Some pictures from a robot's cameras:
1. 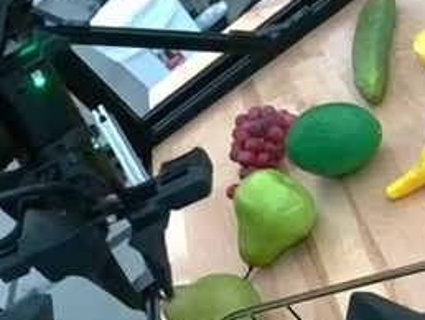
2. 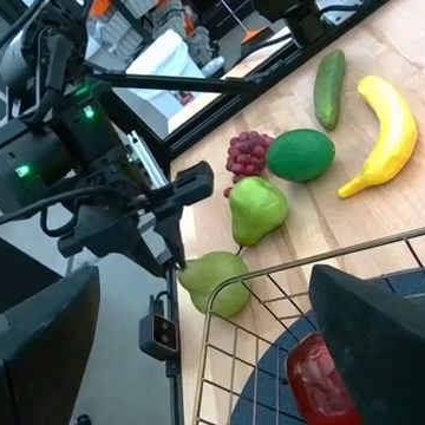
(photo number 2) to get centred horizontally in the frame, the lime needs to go left.
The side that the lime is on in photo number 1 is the right.
